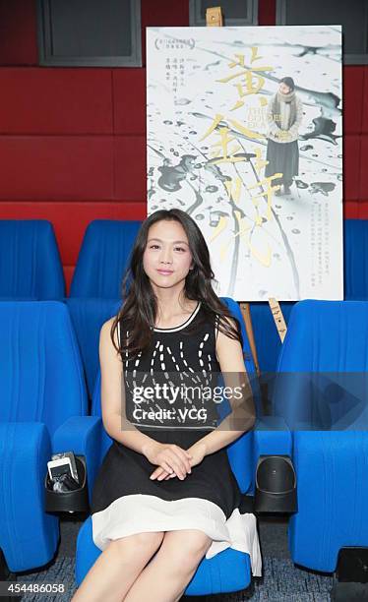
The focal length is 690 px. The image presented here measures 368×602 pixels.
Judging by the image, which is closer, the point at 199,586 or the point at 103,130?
the point at 199,586

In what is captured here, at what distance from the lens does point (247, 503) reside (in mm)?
1567

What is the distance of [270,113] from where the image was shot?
254 centimetres

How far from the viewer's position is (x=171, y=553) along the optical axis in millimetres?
1312

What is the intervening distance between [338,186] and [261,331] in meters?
0.77

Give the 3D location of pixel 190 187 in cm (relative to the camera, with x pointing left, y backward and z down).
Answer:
(-2, -253, -42)

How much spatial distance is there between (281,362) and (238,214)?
0.90m

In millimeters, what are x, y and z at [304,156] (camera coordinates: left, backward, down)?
(-444, -2533, -532)

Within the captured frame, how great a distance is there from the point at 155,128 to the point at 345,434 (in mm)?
1504

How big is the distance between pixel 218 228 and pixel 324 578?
4.06 ft

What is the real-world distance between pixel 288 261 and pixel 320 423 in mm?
874

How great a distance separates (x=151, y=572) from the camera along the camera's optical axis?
1310 mm

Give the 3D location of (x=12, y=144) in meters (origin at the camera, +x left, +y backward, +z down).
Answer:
(0.96, -3.83, -0.88)

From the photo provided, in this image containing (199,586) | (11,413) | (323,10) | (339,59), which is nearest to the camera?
(199,586)

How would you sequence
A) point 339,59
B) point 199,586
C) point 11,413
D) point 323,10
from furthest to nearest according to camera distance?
point 323,10
point 339,59
point 11,413
point 199,586

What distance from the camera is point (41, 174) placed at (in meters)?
3.87

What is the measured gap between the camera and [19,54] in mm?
3746

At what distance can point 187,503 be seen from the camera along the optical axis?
4.64 ft

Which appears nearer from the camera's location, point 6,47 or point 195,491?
point 195,491

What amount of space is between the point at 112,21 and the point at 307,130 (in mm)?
1719

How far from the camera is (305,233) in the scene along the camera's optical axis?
2.53 meters

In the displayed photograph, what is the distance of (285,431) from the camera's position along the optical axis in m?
1.49

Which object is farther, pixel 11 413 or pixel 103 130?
pixel 103 130
